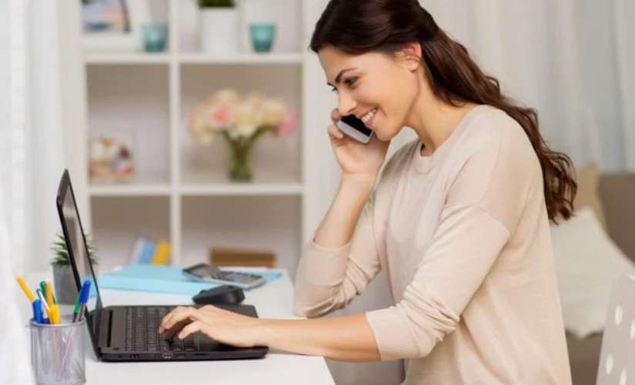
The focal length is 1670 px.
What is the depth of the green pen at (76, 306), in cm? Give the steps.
Opposite edges: (80, 291), (72, 321)
True span parallel to the image plane ≈ 5.2 cm
Span in pixels = √((80 - 72)² + (321 - 291)²) = 31 px
Depth = focal length · true span / span in pixels = 1670 · 5.2 / 31 = 280.1 cm
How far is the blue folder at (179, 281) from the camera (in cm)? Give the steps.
Opposite edges: (99, 277), (269, 282)
True span parallel to the image plane ≈ 36.2 cm
Span in pixels = √((269 - 99)² + (282 - 277)²) = 170 px
Depth = focal length · true span / span in pixels = 1670 · 36.2 / 170 = 355.6 cm
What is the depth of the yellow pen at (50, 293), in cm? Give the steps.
Opposite edges: (47, 280), (51, 306)
True span parallel to the image plane ≈ 4.4 cm
Span in pixels = √((51 - 47)² + (306 - 280)²) = 26 px
Depth = focal length · true span / span in pixels = 1670 · 4.4 / 26 = 282.6 cm
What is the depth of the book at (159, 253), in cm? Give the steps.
Opposite edges: (161, 240), (161, 265)
True span parallel to the image plane ≈ 7.5 cm
Span in pixels = 265 - 240 = 25 px
Depth = focal length · true span / span in pixels = 1670 · 7.5 / 25 = 501.0 cm
